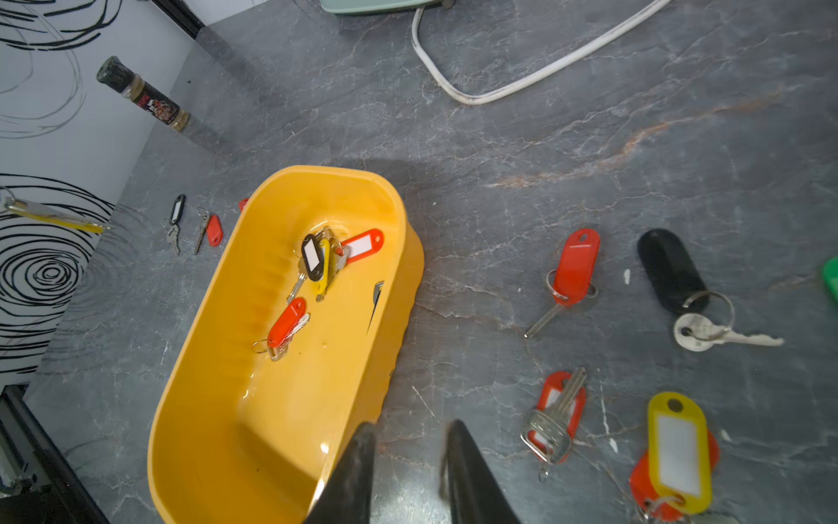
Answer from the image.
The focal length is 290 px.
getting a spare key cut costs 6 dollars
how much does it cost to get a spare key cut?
6 dollars

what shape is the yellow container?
a rectangle with rounded corners

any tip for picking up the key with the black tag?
grip it by the black tag so the key can hang freely from its ring.

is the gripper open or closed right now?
slightly open

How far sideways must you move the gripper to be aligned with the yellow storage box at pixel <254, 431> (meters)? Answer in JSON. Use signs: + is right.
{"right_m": -0.139}

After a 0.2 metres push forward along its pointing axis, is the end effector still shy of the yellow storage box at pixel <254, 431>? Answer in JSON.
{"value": false}

